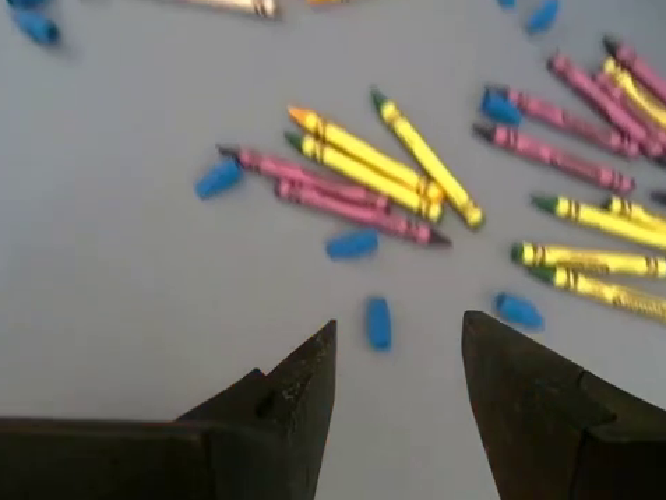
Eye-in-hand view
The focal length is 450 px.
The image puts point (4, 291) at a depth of 0.212 m.
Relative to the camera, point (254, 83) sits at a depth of 0.245 m.
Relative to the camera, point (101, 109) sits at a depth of 0.236 m.
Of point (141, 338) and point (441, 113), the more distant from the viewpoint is point (441, 113).
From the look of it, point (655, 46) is 0.268 m from the camera.
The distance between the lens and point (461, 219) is 0.233 m.
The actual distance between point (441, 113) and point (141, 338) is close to 0.192 m.
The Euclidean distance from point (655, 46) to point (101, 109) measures 0.322 m.
